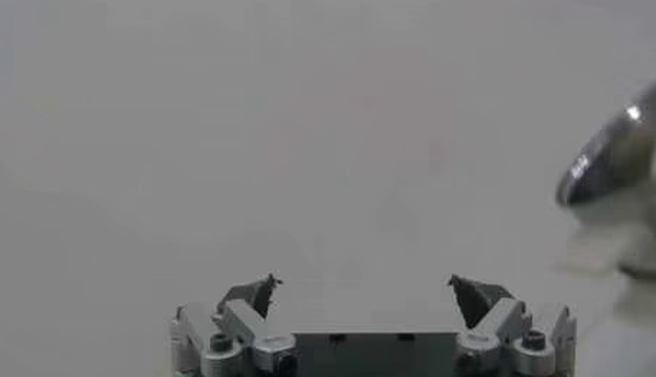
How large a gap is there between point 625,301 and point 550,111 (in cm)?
27.2

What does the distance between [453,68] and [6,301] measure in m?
0.658

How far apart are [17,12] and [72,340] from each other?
0.423 m

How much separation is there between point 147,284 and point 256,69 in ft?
1.021

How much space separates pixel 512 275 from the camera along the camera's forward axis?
0.629 meters

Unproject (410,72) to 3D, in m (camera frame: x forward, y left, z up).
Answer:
(0.654, -0.116, 0.162)

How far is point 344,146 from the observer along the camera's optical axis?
63.5 centimetres

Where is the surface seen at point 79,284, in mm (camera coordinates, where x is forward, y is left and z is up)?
(599, 310, -119)

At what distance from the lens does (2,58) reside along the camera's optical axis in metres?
0.610

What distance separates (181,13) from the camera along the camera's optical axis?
636mm

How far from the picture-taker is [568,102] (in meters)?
0.666

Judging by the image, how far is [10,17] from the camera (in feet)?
1.997

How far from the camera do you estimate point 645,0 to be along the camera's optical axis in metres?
0.683

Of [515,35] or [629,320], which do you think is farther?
[515,35]

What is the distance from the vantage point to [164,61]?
0.629 meters

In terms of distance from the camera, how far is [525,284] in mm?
631

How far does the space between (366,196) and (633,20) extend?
485mm

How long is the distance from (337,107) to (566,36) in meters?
0.357

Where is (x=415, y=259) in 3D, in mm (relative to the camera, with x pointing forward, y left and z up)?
(624, -115, -93)

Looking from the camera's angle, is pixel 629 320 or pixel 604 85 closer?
pixel 629 320
